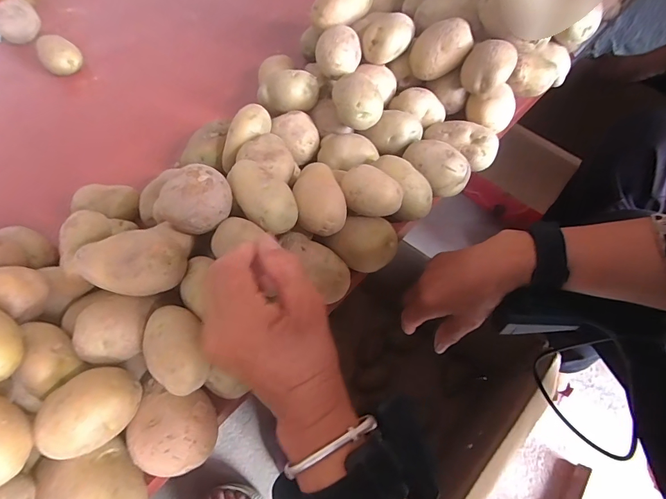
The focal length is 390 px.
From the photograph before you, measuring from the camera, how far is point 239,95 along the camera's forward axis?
48.8 centimetres

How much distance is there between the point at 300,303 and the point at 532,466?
625 millimetres

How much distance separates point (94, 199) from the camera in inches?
14.79

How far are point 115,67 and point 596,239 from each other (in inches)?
23.11

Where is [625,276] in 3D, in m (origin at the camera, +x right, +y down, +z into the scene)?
(0.235, 0.022, 0.313)

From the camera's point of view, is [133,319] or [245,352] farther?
[133,319]

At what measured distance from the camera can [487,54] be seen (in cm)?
40.4

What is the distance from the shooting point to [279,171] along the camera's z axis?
35.6 cm

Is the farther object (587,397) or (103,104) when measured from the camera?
(587,397)

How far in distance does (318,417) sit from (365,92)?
30.9cm

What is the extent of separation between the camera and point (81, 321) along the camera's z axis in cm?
27.1

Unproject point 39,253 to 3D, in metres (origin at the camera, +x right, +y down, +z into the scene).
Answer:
(-0.270, 0.004, 0.358)

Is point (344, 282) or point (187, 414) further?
point (344, 282)

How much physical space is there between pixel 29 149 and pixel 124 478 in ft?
1.271

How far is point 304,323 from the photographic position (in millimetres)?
220

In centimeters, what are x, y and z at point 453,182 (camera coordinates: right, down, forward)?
(12.1, -6.8, 39.2)

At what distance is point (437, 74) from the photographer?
0.431 meters

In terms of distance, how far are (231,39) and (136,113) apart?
6.64 inches

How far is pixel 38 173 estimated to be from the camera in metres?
0.432

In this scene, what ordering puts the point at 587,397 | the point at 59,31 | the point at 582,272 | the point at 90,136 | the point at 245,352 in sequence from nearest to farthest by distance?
1. the point at 245,352
2. the point at 582,272
3. the point at 90,136
4. the point at 59,31
5. the point at 587,397

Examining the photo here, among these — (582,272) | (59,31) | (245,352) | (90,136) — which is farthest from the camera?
(59,31)

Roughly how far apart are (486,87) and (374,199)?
19.2 cm

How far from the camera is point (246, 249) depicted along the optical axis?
0.766 ft
